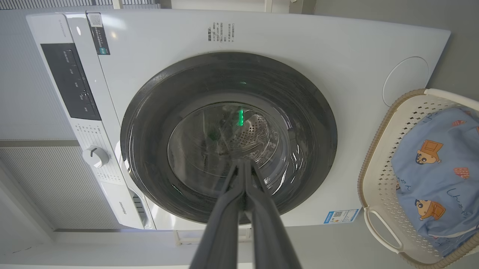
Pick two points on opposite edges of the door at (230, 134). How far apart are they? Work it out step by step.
Physical span ~ 41.5 cm
Opposite edges: (121, 148), (335, 122)
Span in pixels = sqrt((335 - 121)**2 + (148 - 122)**2) = 216 px
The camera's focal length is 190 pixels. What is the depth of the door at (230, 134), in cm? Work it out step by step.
Distance = focal length * physical span / span in pixels = 190 * 41.5 / 216 = 36.5 cm
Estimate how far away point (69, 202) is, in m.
1.485
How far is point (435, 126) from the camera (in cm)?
31.2
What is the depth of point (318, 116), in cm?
34.5
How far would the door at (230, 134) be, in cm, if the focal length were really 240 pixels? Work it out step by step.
Distance = focal length * physical span / span in pixels = 240 * 41.5 / 216 = 46.1 cm
